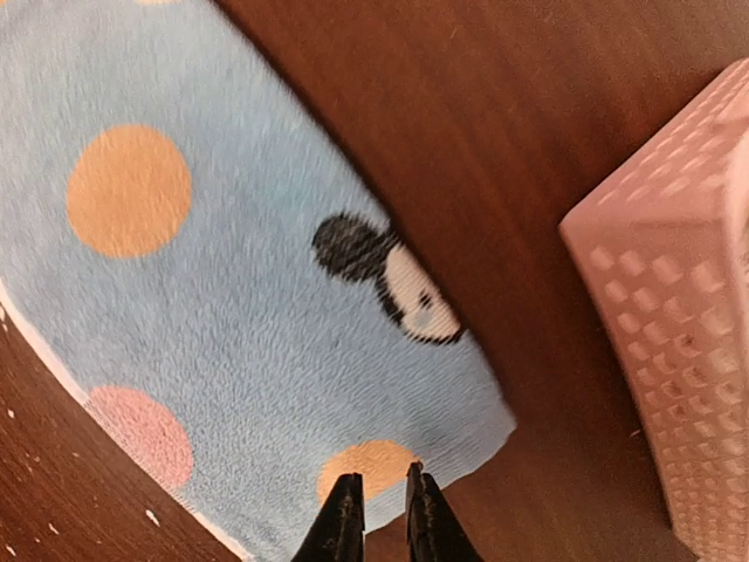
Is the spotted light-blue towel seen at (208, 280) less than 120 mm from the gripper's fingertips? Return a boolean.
True

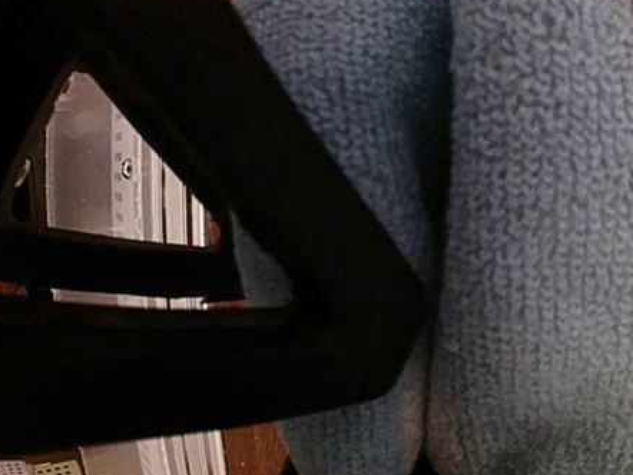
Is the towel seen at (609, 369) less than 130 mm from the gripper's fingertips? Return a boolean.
True

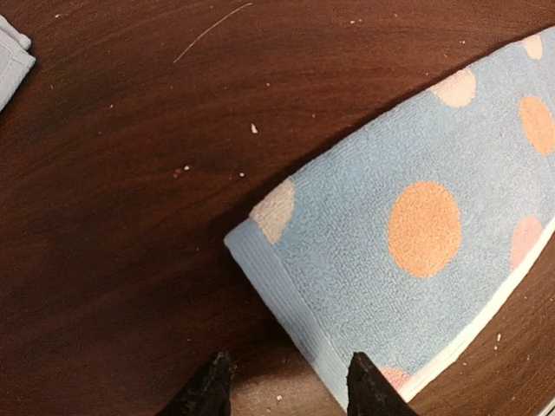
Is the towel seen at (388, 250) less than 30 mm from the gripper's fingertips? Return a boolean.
False

